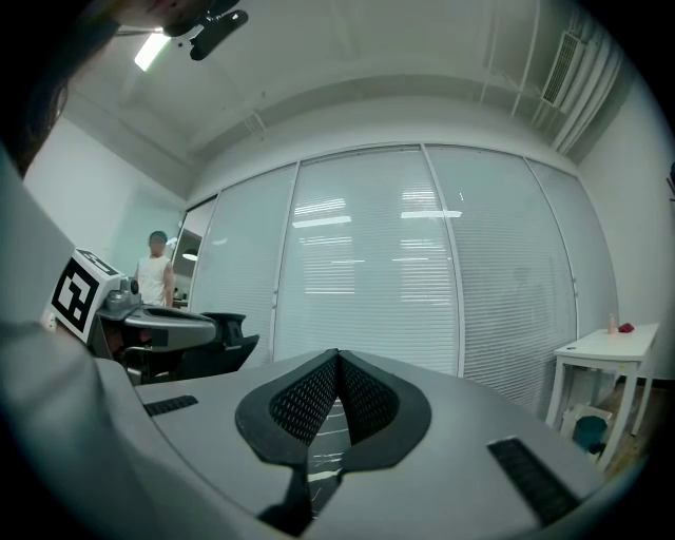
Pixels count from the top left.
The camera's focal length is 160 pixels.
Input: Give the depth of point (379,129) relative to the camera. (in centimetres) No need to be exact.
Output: Around 114 cm.
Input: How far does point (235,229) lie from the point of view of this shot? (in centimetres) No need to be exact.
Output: 122 cm from the camera.
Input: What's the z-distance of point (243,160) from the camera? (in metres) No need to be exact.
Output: About 1.51 m from the camera.
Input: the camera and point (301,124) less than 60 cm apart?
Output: No.
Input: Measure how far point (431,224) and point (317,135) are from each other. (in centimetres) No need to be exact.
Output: Somewhere around 138 cm.
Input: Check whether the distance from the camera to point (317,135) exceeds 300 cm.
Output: No.
